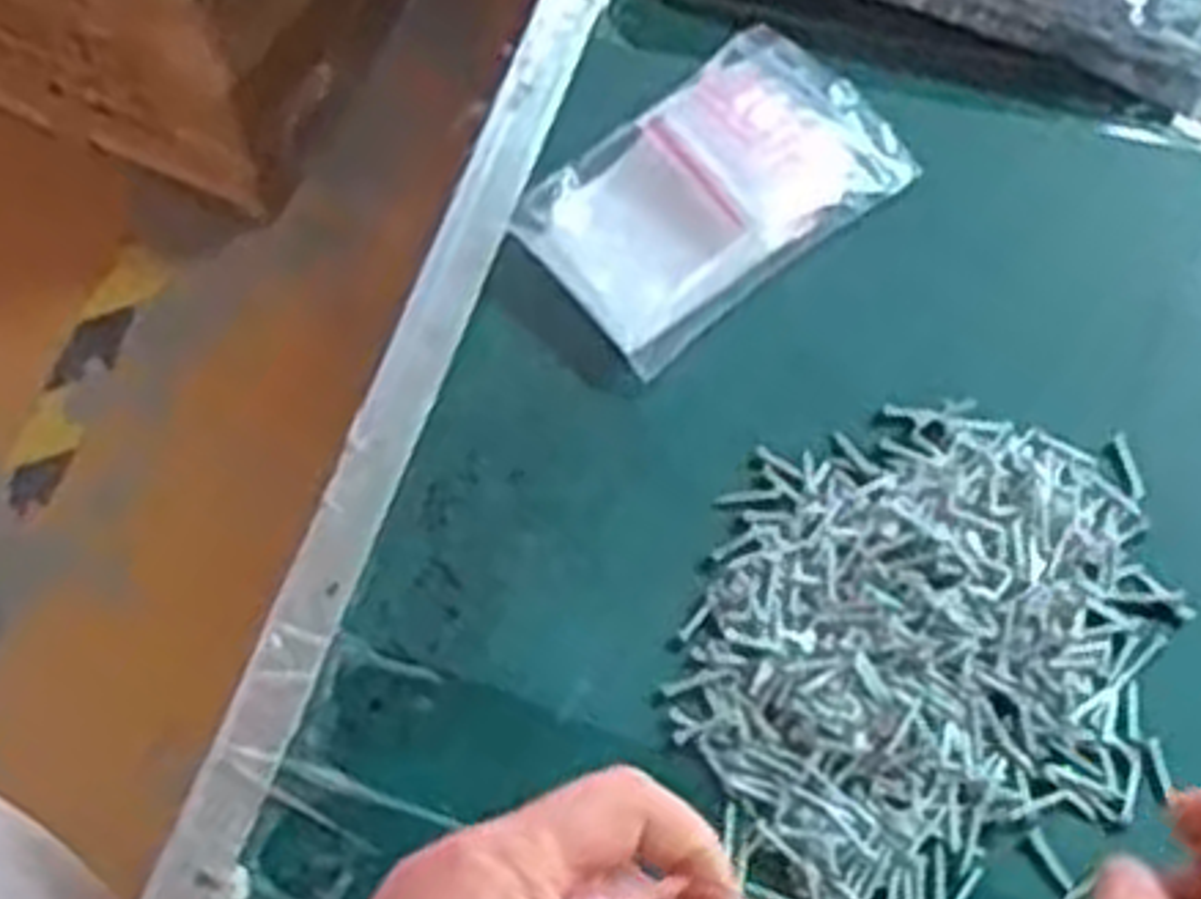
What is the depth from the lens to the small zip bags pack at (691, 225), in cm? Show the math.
Edges: (570, 302), (855, 86)
True size across the view ≈ 11.5 cm
Size in the image = √((855 − 570)² + (302 − 86)²) = 358 px
Focal length ≈ 1790 px
Distance = focal length × true size / size in the image = 1790 × 11.5 / 358 = 57.5 cm
